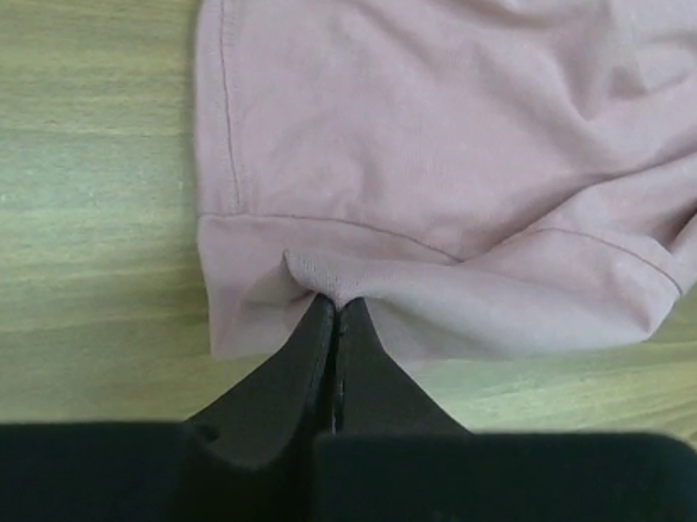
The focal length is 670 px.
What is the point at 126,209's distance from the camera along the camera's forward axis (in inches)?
9.47

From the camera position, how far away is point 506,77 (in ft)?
0.889

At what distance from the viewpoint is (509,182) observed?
0.277m

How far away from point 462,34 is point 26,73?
16.5 cm

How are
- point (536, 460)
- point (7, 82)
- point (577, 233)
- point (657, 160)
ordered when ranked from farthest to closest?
1. point (657, 160)
2. point (577, 233)
3. point (7, 82)
4. point (536, 460)

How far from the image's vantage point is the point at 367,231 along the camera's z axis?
26.2 cm

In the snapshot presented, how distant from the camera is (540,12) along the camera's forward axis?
0.268m

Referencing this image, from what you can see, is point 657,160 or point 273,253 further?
point 657,160

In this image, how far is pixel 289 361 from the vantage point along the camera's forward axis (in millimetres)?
104

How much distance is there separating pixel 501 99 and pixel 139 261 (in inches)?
6.23

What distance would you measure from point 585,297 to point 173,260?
15.6cm

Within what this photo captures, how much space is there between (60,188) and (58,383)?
68 mm

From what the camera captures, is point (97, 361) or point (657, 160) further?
point (657, 160)

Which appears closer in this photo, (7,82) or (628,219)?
(7,82)

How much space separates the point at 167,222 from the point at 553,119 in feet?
0.537

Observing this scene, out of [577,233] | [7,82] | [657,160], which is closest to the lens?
[7,82]

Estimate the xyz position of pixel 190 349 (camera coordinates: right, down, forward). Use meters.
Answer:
(-0.058, 0.033, 0.248)

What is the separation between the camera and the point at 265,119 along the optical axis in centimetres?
25.1

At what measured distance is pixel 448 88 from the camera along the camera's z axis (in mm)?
268

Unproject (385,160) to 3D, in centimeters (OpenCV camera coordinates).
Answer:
(1.5, -4.0, 26.2)

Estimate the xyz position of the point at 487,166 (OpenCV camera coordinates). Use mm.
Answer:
(58, -39, 274)

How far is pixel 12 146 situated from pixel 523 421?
0.744 feet

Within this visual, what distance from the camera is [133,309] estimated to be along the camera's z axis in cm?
24.2
